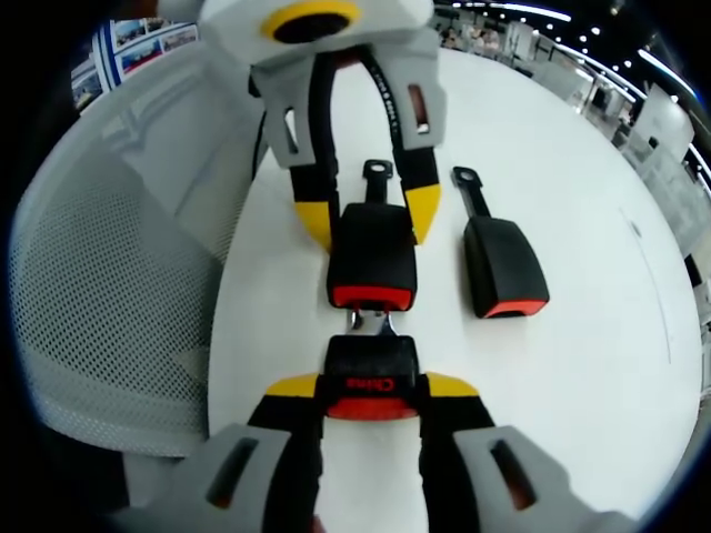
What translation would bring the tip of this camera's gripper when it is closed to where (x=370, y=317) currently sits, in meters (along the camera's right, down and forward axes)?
(0.001, -0.034, 0.017)

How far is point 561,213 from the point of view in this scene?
193 millimetres

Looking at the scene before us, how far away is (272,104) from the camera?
0.090 meters

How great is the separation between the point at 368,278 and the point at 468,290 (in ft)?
0.251

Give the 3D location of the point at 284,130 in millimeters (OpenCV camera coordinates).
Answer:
(-40, -73, 101)

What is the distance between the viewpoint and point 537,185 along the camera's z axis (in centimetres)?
21.3

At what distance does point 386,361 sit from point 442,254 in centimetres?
9.2

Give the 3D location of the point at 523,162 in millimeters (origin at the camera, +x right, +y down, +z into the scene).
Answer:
(215, -146, 235)

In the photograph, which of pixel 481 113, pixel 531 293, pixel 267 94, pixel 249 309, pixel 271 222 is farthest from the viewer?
pixel 481 113

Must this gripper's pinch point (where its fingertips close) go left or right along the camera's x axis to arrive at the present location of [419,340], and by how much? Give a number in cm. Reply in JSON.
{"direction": "right", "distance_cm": 3.1}

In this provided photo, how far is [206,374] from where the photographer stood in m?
0.139

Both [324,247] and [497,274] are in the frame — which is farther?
[324,247]

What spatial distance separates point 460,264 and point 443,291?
0.027m

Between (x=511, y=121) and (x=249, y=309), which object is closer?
(x=249, y=309)

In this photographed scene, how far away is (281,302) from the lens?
150mm

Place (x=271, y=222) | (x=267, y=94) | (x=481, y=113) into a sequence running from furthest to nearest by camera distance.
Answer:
(x=481, y=113) → (x=271, y=222) → (x=267, y=94)

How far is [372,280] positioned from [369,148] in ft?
0.577

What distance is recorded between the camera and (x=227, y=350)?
133 mm

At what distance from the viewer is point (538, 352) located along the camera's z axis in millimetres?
128

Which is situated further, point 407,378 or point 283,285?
point 283,285

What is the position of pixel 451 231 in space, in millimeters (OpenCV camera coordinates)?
(71, -32, 176)

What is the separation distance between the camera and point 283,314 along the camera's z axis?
146 millimetres

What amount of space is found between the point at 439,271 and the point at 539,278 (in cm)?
7.2

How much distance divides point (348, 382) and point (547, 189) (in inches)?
11.88

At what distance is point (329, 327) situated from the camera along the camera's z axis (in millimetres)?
142

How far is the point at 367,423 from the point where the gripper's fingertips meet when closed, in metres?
0.027

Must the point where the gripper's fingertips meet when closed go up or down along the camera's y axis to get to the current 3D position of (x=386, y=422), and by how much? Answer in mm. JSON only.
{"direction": "down", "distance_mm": 24}
